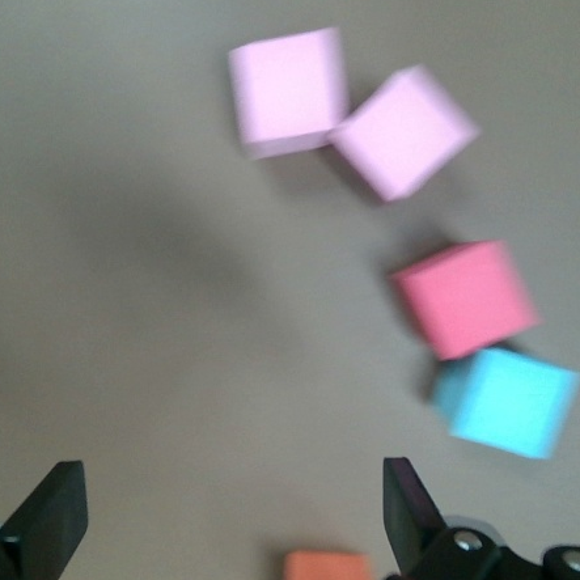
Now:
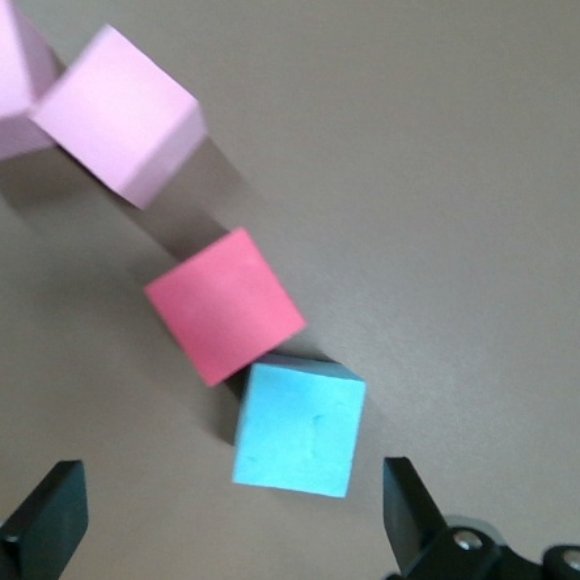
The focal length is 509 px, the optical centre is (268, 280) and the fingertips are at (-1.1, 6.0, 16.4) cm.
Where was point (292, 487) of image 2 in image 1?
[500, 445]
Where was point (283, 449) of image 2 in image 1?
[497, 416]
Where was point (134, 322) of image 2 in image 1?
[372, 298]
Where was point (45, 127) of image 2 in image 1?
[335, 142]
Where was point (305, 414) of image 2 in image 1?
[521, 392]
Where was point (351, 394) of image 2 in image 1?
[565, 381]
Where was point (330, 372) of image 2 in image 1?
[549, 361]
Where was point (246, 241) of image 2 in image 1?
[503, 250]
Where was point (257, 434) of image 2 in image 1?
[476, 402]
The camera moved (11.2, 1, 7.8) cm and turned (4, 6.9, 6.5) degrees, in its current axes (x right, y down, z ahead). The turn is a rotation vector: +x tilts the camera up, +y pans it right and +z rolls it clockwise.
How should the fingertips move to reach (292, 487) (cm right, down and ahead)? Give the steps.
Match in image 1: (500, 445)
Lens distortion: small
Without the rotation = (500, 445) rotated by (-4, -6.9, -6.5) degrees = (452, 453)
Parallax in x = 452 - 292 = 160 px
Pixels from centre = 452 - 268 = 184 px
Depth = (focal length * move right - pixels from centre * move ahead) / parallax = (509 * 11.2 - 184 * 7.8) / 160 = (5700.8 - 1435.2) / 160 = 4265.6 / 160 = 26.7 cm
Right of the camera = (x - centre x) * depth / focal length = (292 - 268) * 26.7 / 509 = 1.3 cm
Down from the camera = (y - centre y) * depth / focal length = (487 - 280) * 26.7 / 509 = 10.9 cm
From the fingertips = (right, down, depth) - fingertips = (1.3, 10.9, 26.7) - (-1.1, 6.0, 16.4) = (2.4, 4.9, 10.3) cm
Between the fingers? no
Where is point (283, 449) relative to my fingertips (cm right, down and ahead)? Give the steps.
Match in image 1: (497, 416)
Lens distortion: small
Without the rotation = (497, 416) rotated by (-4, -6.9, -6.5) degrees = (446, 424)
Parallax in x = 446 - 283 = 163 px
Pixels from centre = 446 - 268 = 178 px
Depth = (focal length * move right - pixels from centre * move ahead) / parallax = (509 * 11.2 - 178 * 7.8) / 163 = (5700.8 - 1388.4) / 163 = 4312.4 / 163 = 26.5 cm
Right of the camera = (x - centre x) * depth / focal length = (283 - 268) * 26.5 / 509 = 0.8 cm
Down from the camera = (y - centre y) * depth / focal length = (449 - 280) * 26.5 / 509 = 8.8 cm
From the fingertips = (right, down, depth) - fingertips = (0.8, 8.8, 26.5) - (-1.1, 6.0, 16.4) = (1.9, 2.8, 10.1) cm
Between the fingers? no
